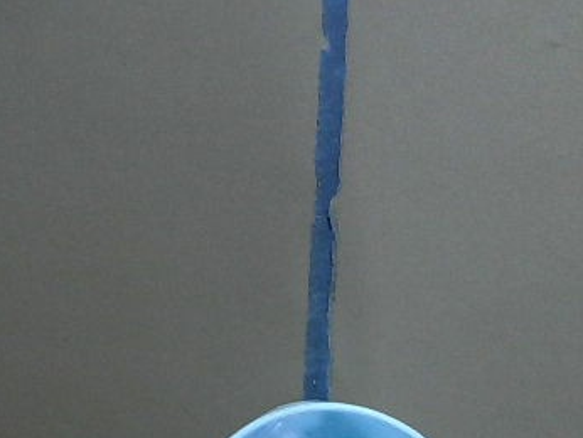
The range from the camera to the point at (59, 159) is 28.1 centimeters.
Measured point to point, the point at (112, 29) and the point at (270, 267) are 10.5 centimeters apart.
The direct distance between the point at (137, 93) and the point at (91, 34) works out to 2.8 centimeters.
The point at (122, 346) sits 27.5 centimeters from the camera.
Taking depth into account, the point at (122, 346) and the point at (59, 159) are 7.2 centimeters apart.
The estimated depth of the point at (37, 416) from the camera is 27.2 centimeters.
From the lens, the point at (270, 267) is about 27.9 centimeters away.
